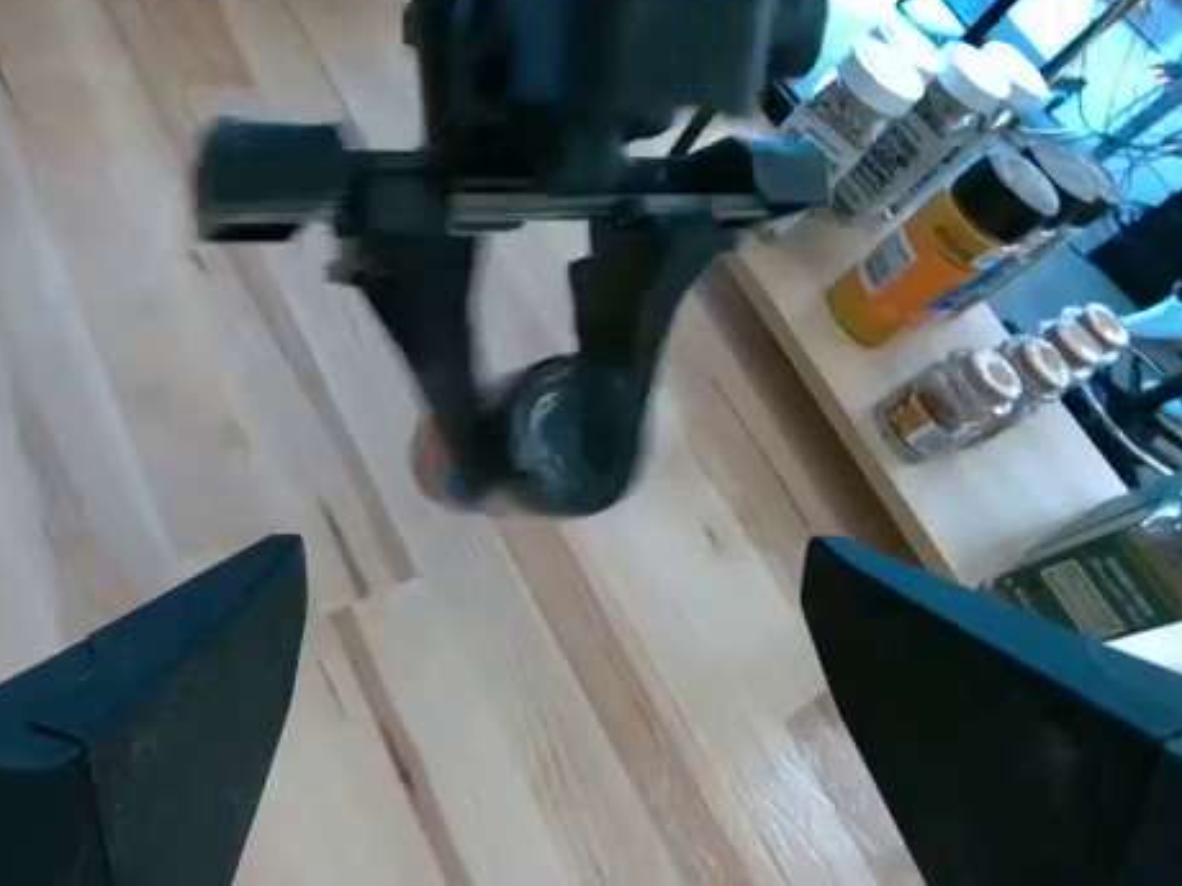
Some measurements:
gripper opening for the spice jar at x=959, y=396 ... 3.9 centimeters.
